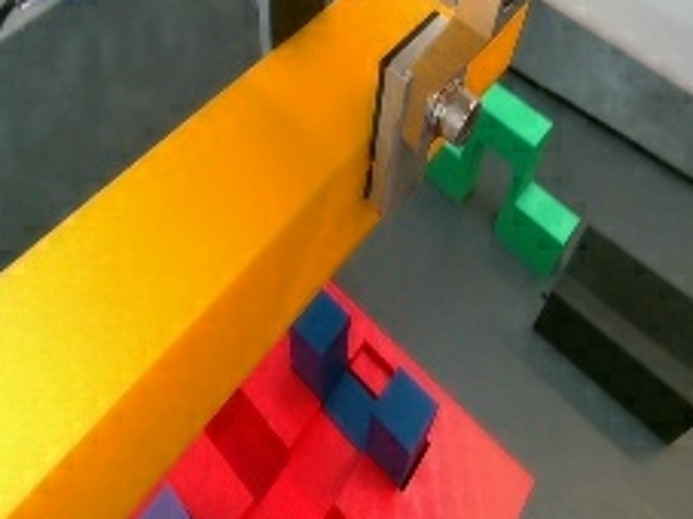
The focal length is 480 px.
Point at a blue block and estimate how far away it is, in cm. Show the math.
Location: (340, 340)
Edges: (296, 371), (350, 317)
Size in pixels = sqrt((350 - 296)^2 + (371 - 317)^2) = 76 px
True size: about 5.5 cm
Distance from the camera = focal length * true size / size in pixels = 480 * 5.5 / 76 = 34.7 cm
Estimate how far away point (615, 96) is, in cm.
53.4
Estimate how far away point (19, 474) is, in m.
0.089
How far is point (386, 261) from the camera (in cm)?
46.8
